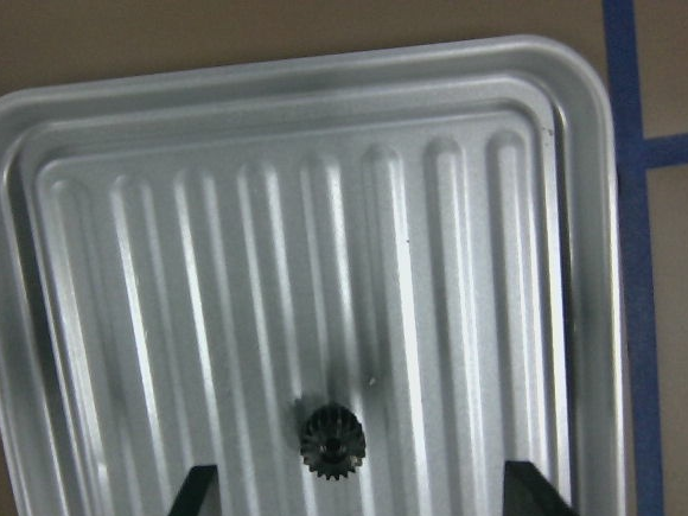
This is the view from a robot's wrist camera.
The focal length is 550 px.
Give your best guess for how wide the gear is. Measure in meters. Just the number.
0.021
